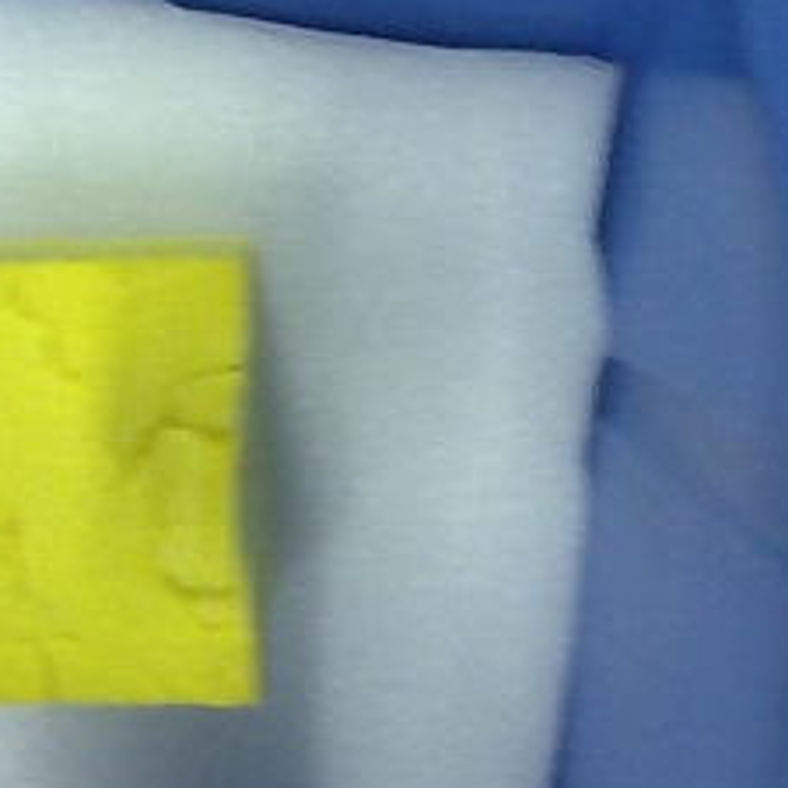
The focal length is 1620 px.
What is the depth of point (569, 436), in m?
0.296
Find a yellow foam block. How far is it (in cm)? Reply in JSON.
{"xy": [43, 390], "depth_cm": 25.0}
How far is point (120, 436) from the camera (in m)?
0.250
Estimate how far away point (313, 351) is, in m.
0.297
